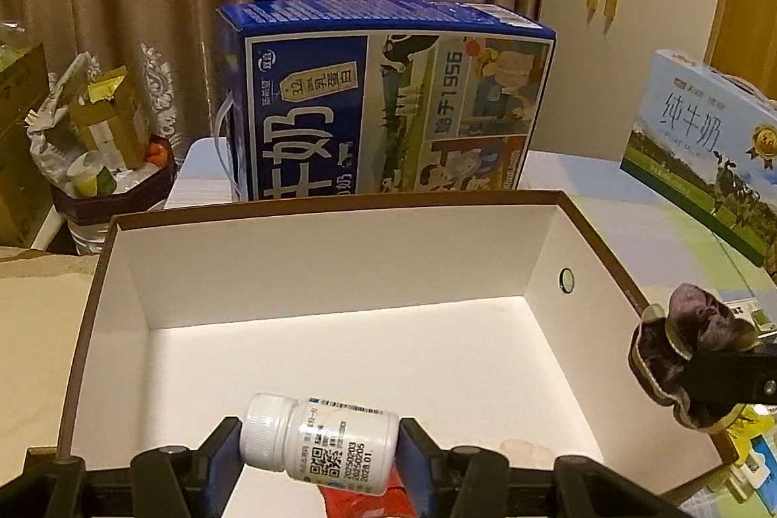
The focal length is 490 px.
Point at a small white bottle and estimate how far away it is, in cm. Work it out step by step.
Location: (324, 442)
Endpoints: (241, 426), (394, 456)
Span in pixels = √((394 - 241)² + (456 - 426)²) = 156 px
Real span ≈ 4.5 cm
Depth = focal length × real span / span in pixels = 490 × 4.5 / 156 = 14.1 cm
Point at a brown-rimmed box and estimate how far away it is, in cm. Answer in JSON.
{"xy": [485, 317], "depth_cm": 41.9}
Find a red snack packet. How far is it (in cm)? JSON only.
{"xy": [346, 507], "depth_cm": 28.2}
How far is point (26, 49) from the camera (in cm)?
96.2
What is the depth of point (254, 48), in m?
0.299
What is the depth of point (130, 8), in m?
1.256
